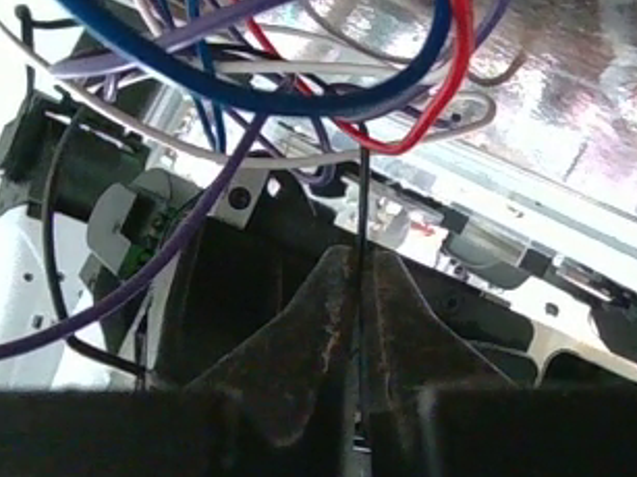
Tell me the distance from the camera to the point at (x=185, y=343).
About 18.6 centimeters from the camera.

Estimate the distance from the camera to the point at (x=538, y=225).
Around 37.9 centimeters.

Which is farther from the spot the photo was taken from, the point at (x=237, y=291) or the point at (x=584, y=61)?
The point at (x=237, y=291).

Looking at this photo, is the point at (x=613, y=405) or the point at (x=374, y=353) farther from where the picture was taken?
The point at (x=374, y=353) is more distant.

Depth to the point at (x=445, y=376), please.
It's roughly 8.7 centimeters from the lens.

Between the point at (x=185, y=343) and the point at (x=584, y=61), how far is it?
Roughly 11.3 centimeters in a straight line.

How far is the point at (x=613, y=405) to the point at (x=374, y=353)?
Straight line: 6.3 centimeters.

